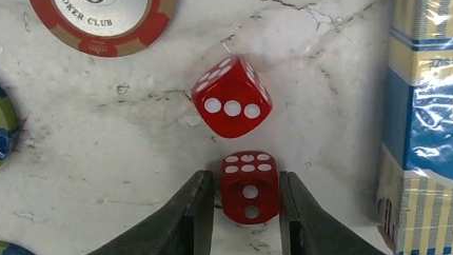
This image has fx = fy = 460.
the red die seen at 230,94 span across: 19mm
